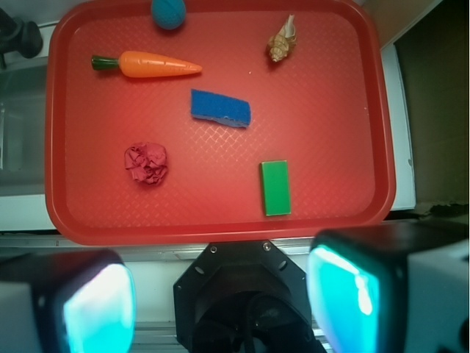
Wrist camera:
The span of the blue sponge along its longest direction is 69 mm.
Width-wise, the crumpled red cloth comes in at 44 mm.
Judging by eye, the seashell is 263 mm from the camera.
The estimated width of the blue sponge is 32 mm.
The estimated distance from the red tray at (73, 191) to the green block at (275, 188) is 228 mm.
